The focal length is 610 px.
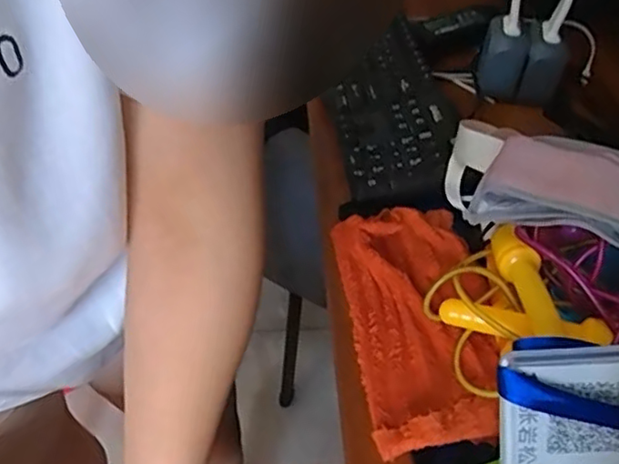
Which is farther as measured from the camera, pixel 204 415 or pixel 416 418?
pixel 416 418

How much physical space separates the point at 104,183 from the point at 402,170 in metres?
0.397

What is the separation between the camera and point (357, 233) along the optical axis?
0.561m

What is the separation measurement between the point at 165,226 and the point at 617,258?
0.393m

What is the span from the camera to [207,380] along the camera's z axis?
335 millimetres

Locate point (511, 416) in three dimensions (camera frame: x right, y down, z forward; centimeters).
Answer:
(12.7, 11.6, 37.4)

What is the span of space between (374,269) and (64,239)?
0.311 m

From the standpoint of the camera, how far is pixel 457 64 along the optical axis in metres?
0.860

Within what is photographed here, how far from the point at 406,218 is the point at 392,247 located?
0.037 metres

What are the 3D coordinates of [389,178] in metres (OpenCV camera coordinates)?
(0.081, -0.053, 0.617)

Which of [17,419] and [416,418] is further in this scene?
[17,419]

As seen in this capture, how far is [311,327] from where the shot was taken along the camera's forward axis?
1.399 metres

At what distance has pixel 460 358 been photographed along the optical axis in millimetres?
464

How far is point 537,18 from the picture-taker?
2.485 ft

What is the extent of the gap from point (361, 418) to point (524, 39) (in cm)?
53.6

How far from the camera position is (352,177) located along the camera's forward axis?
628 millimetres

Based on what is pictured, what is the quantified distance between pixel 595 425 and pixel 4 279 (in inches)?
13.61

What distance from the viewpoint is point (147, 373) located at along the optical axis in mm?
347

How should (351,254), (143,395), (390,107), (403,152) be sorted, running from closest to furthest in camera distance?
(143,395), (351,254), (403,152), (390,107)

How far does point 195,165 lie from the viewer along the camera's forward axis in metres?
0.297

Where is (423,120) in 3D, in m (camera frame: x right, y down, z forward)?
(0.128, -0.123, 0.680)

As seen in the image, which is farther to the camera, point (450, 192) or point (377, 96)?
point (377, 96)

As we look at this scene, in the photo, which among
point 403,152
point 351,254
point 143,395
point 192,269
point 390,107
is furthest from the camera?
point 390,107
